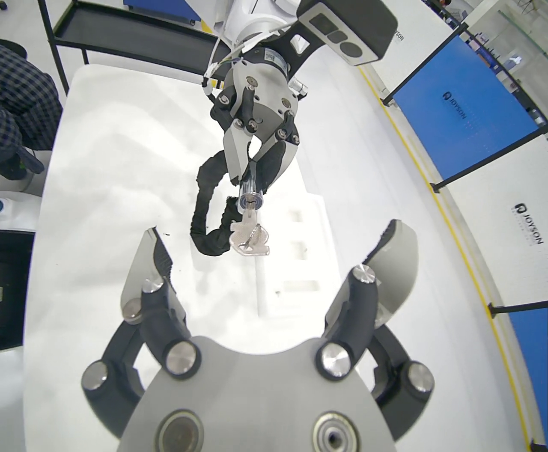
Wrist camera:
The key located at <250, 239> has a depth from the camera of 14 centimeters.
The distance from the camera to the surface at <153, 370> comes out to 32 centimeters.
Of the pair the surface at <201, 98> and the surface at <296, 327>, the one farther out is the surface at <201, 98>.
